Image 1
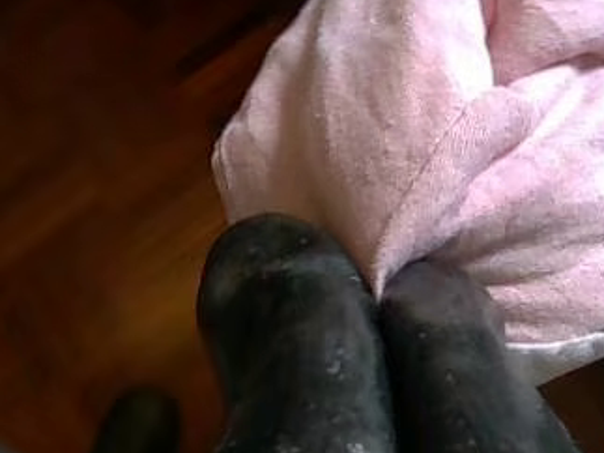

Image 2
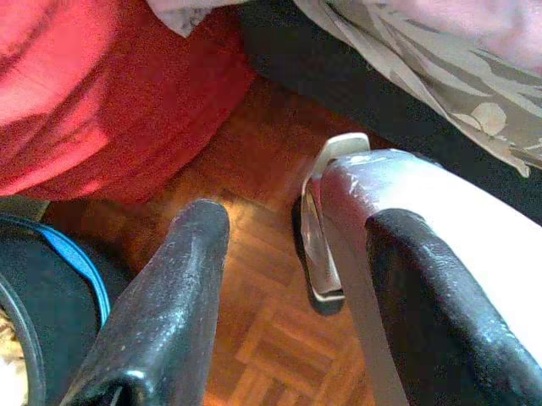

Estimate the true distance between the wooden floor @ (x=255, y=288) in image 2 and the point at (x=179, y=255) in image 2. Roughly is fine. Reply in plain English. Straight line: 553 mm.
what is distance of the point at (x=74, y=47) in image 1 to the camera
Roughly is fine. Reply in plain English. Roughly 889 mm.
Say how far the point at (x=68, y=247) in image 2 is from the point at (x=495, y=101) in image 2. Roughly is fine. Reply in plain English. approx 495 mm
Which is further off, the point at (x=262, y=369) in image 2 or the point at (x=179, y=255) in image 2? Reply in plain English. the point at (x=262, y=369) in image 2
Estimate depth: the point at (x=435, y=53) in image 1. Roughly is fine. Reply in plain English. Estimated at 96 mm.
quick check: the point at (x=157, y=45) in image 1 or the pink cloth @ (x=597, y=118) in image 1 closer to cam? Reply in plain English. That's the pink cloth @ (x=597, y=118) in image 1.
